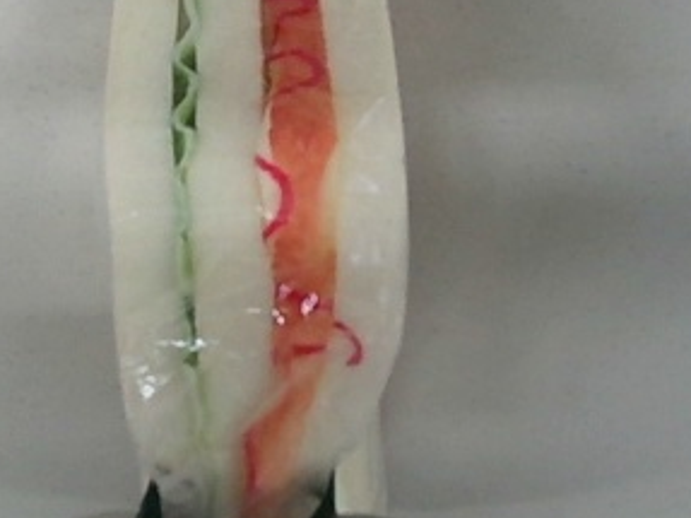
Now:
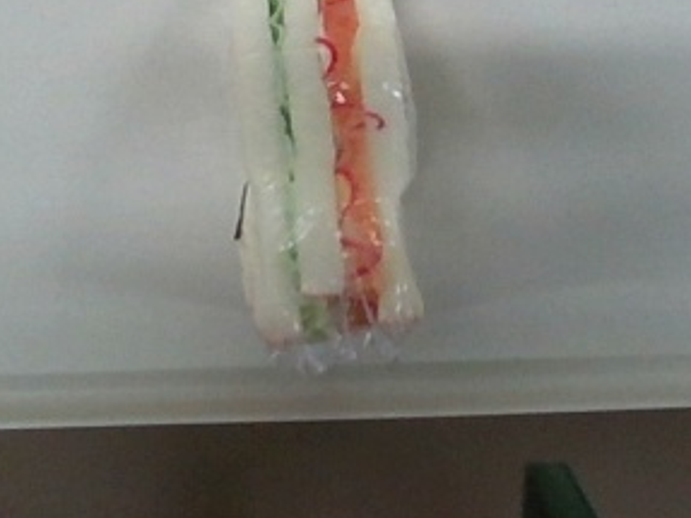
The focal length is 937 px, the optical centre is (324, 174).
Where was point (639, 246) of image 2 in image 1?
out of view
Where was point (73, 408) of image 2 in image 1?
out of view
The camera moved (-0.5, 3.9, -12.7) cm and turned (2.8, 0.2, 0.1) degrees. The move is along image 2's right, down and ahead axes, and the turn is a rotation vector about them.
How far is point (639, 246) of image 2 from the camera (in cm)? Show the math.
Same point in image 1: out of view, so can't triangulate
Estimated depth ≈ 35.9 cm
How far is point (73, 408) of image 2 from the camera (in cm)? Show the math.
Same point in image 1: out of view, so can't triangulate
Estimated depth ≈ 37.2 cm
